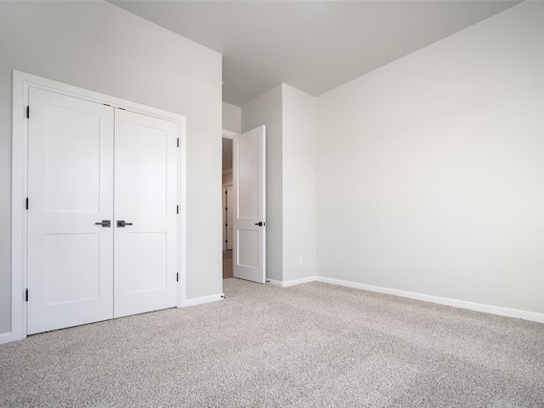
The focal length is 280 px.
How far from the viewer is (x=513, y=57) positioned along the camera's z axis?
8.81 feet

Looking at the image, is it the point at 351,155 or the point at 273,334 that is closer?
the point at 273,334

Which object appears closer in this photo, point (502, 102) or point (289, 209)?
point (502, 102)

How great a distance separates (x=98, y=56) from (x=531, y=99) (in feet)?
13.3

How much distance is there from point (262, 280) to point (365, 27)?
3.48 m

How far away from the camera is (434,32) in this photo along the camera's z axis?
10.0 feet

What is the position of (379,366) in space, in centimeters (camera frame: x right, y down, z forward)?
(67, 102, 175)

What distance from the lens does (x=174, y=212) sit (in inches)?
121

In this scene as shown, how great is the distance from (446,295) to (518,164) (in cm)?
152

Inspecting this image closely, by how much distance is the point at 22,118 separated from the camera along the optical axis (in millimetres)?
2270

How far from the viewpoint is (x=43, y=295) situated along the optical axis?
2.33 m

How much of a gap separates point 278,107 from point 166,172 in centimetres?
209

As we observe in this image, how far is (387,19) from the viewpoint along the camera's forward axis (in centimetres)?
287

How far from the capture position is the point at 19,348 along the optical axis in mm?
2048

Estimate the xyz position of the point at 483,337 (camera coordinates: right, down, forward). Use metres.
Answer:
(1.66, 1.05, 2.18)

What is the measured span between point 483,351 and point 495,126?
213 centimetres

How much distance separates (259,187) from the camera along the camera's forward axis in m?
4.36

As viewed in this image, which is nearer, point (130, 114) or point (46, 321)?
point (46, 321)

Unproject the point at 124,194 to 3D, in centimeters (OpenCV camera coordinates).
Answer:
(-143, -9, 277)

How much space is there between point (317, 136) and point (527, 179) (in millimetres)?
2777

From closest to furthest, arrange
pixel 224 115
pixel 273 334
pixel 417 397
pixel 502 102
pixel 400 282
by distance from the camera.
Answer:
pixel 417 397 → pixel 273 334 → pixel 502 102 → pixel 400 282 → pixel 224 115

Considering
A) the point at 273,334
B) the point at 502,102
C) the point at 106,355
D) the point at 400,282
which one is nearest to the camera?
the point at 106,355

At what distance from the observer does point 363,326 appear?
8.03 ft
